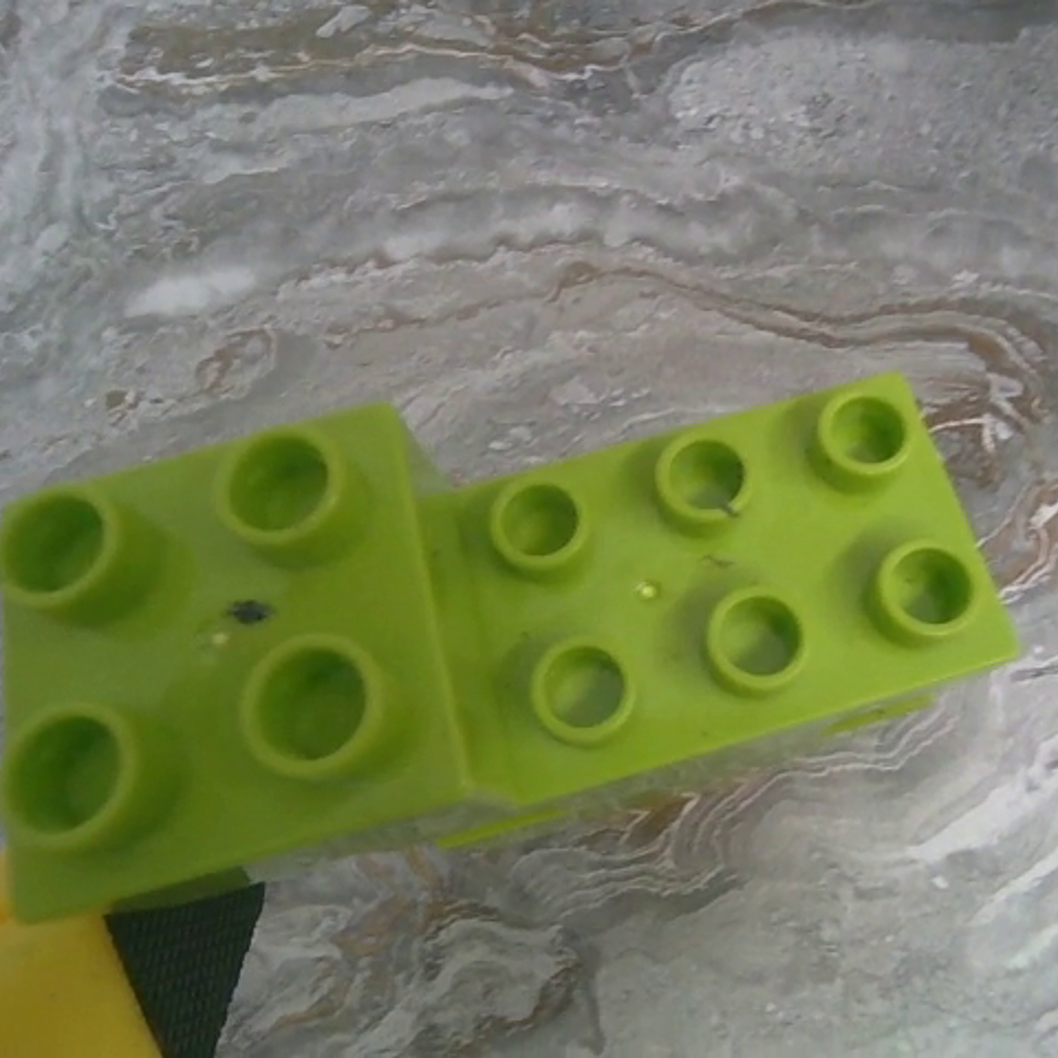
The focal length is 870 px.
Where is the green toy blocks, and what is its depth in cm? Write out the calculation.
Position in the image: (483, 629)
Edges: (5, 710), (958, 500)
Size in pixels = sqrt((958 - 5)^2 + (710 - 500)^2) = 976 px
Actual size: about 7.7 cm
Depth = focal length * actual size / size in pixels = 870 * 7.7 / 976 = 6.9 cm
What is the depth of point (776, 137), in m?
0.23
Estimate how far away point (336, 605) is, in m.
0.06
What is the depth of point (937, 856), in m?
0.17
